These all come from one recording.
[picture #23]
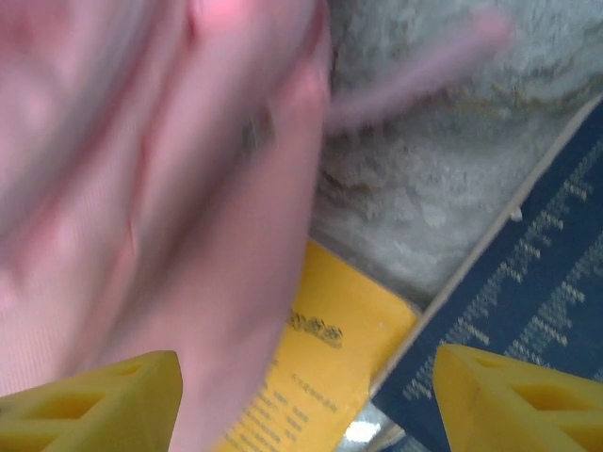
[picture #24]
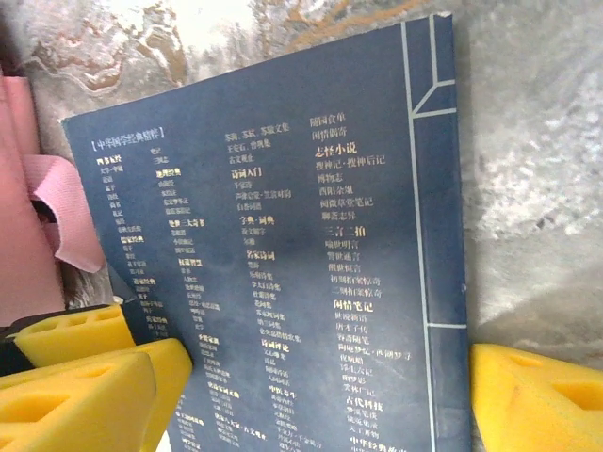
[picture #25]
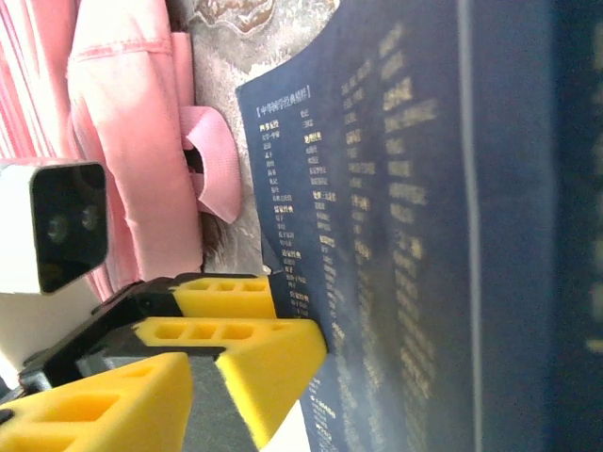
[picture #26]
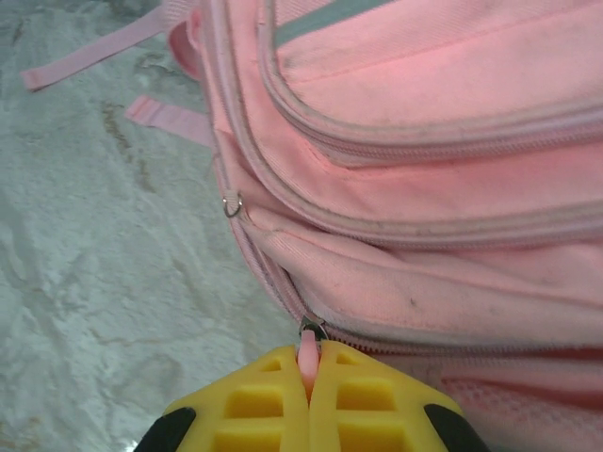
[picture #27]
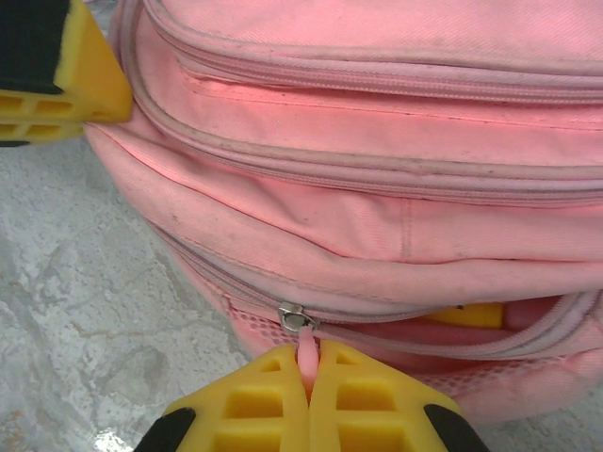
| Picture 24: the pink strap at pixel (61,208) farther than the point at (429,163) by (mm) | 96 |
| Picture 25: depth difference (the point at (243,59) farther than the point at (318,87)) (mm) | 62 |
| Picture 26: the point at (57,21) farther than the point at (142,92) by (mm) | 89 |
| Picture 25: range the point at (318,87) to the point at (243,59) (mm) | 79 |
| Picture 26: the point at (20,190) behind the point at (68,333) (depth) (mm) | 67 |
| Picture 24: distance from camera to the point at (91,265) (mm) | 196 |
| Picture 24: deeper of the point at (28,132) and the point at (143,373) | point at (28,132) |
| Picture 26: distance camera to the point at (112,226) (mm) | 248 |
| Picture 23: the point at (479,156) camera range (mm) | 206 |
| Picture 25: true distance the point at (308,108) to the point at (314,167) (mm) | 18 |
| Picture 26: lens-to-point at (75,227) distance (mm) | 253 |
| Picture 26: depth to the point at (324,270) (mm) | 129 |
